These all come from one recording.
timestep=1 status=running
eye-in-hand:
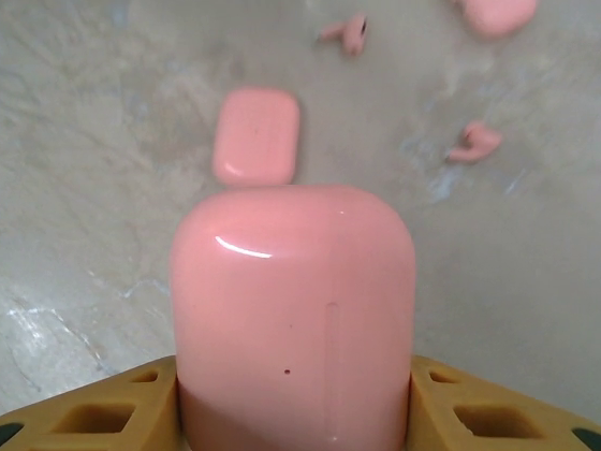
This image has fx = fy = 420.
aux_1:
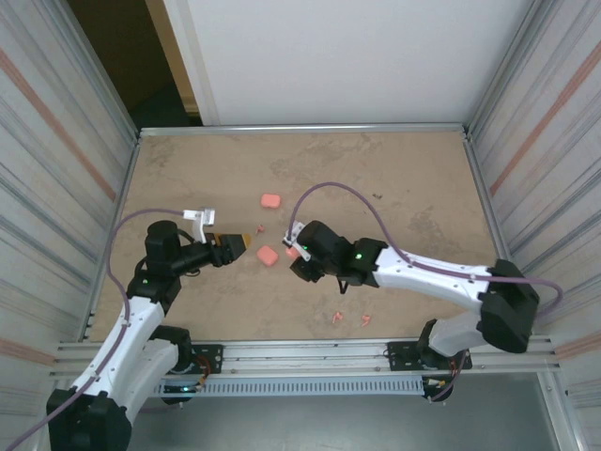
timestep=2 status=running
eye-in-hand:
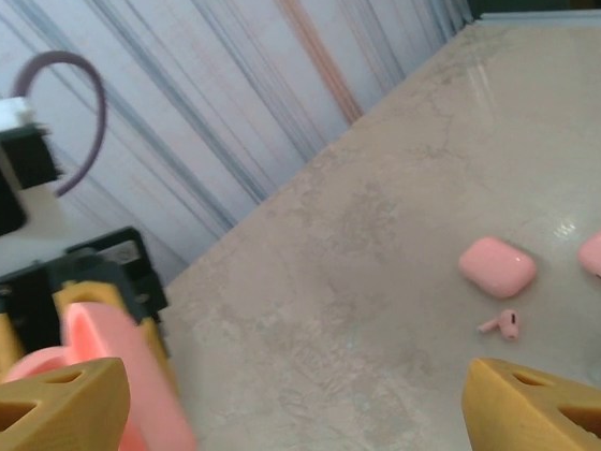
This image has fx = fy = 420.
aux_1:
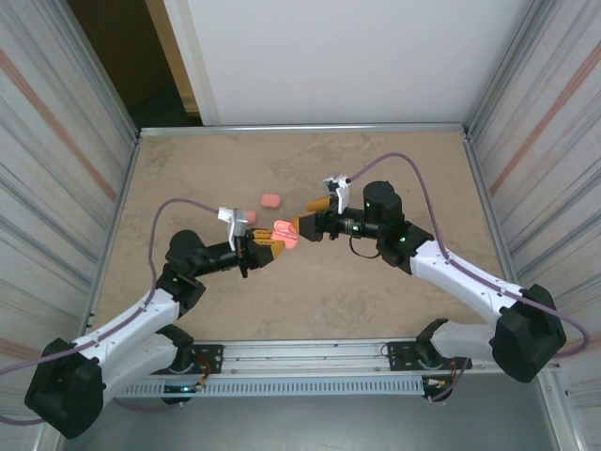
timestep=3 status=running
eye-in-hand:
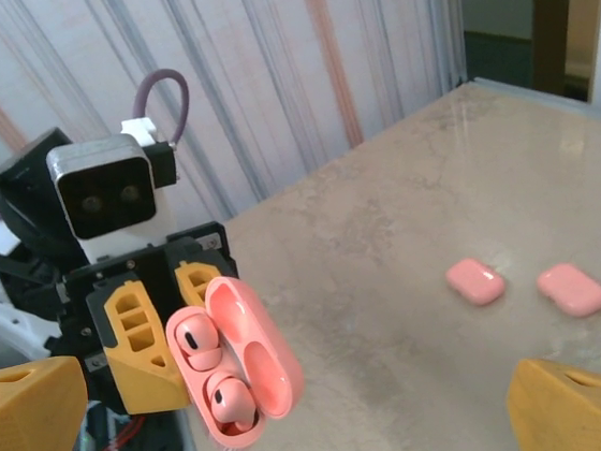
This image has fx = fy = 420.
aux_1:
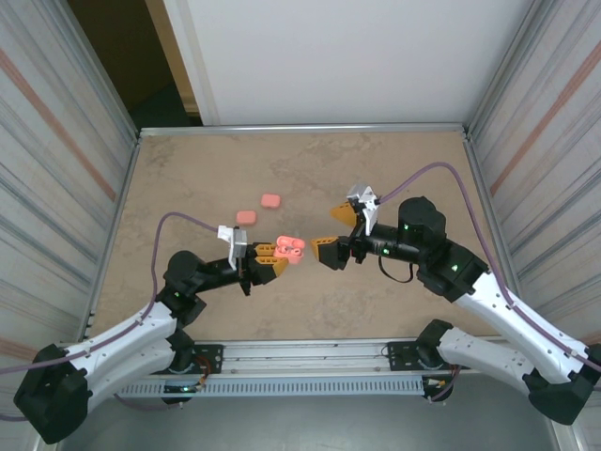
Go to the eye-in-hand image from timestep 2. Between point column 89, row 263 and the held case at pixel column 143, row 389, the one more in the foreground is the held case at pixel column 143, row 389.
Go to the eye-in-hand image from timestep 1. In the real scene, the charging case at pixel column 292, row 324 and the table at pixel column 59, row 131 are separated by 22.5 cm, point to point.
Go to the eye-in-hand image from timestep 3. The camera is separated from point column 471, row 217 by 57.0 cm.
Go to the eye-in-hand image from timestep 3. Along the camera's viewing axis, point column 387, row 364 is 45.0 cm out.
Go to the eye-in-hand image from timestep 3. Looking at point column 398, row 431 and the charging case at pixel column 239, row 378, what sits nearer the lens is the charging case at pixel column 239, row 378.
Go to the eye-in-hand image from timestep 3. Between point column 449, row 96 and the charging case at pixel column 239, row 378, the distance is 80.2 cm.
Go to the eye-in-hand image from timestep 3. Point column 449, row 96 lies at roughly 83.0 cm from the camera.
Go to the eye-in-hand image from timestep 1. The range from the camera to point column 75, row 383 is 20.6 cm.
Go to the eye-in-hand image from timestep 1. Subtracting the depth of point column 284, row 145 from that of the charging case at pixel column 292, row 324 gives -15.6 cm.
